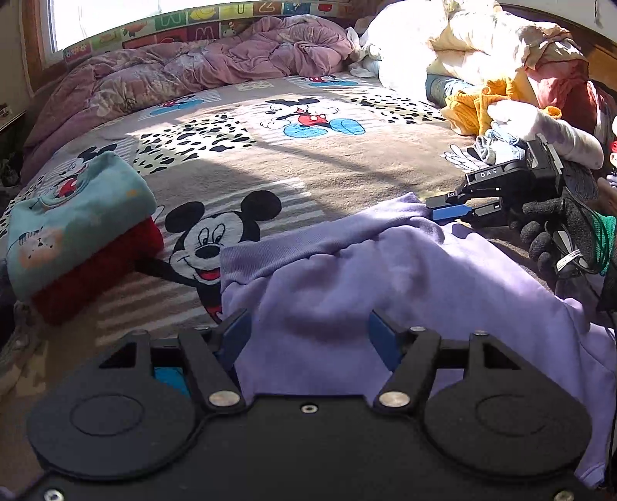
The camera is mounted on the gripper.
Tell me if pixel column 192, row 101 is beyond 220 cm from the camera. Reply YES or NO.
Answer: NO
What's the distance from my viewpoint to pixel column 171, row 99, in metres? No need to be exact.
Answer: 0.95 m
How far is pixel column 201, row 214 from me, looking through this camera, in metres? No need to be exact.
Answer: 0.38 m
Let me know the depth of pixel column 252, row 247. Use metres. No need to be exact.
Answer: 0.31 m
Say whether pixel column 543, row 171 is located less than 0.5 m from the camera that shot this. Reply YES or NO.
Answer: YES
